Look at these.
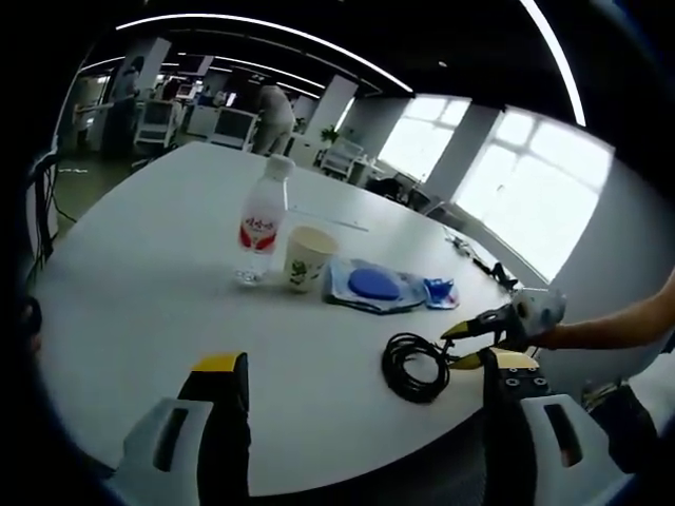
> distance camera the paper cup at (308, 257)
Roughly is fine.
Roughly 11 inches.
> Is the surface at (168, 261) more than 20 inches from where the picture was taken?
no
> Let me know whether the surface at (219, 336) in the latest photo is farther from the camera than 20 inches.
no
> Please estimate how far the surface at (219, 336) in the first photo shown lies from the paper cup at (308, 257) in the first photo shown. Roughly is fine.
My estimate is 6 inches.
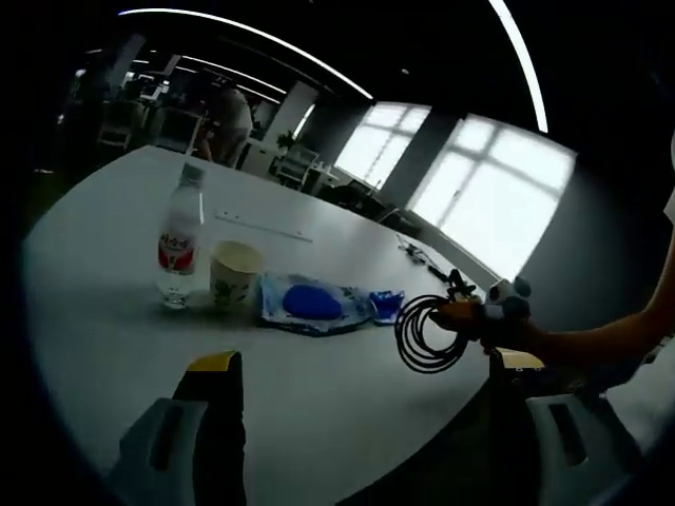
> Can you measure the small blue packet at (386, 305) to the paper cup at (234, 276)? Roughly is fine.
Around 13 inches.
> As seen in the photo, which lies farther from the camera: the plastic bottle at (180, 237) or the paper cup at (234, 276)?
The paper cup, it's more distant.
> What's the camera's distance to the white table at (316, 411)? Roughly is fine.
The camera is 8 inches from the white table at (316, 411).
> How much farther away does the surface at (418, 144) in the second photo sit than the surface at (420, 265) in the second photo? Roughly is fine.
Looks like 71 inches.
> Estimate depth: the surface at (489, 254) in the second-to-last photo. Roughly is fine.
About 67 inches from the camera.
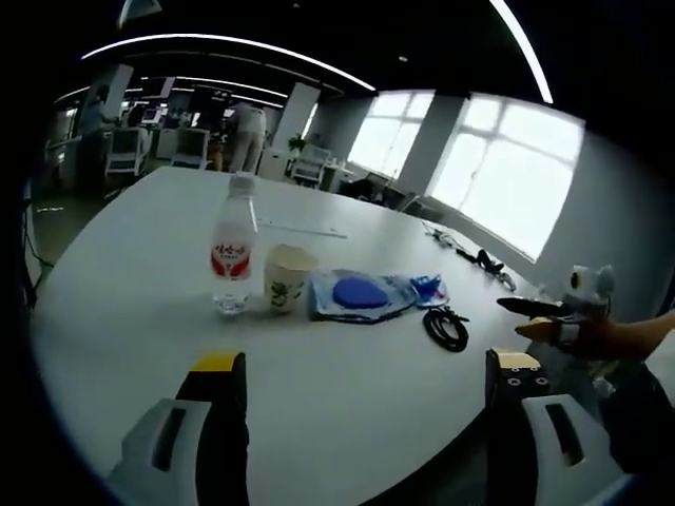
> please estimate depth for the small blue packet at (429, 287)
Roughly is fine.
20 inches from the camera.
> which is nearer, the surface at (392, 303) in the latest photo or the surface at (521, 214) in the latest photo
The surface at (392, 303) in the latest photo is the nearer one.
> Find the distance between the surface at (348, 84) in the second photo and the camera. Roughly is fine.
The camera is 148 inches from the surface at (348, 84) in the second photo.
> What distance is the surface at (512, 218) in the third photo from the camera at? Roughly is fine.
The depth is 78 inches.
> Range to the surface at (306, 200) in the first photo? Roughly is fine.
It's about 26 inches away.
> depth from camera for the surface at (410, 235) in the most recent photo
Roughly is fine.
Depth: 40 inches.
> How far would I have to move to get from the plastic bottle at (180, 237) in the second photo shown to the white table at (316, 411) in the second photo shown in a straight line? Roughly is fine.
Estimated: 9 inches.
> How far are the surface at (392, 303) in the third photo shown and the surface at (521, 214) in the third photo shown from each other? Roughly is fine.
That's roughly 90 inches.
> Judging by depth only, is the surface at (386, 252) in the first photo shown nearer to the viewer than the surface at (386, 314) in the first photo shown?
no
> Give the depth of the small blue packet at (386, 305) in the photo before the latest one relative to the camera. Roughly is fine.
It's 19 inches away.
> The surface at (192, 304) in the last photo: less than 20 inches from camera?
yes
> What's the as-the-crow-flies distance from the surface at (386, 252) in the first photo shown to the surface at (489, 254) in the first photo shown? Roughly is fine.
About 60 inches apart.
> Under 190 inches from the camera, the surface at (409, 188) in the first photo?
yes
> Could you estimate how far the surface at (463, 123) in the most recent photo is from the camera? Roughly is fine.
The surface at (463, 123) in the most recent photo sits about 94 inches away.
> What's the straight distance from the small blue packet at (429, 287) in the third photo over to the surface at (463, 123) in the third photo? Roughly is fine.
Roughly 117 inches in a straight line.
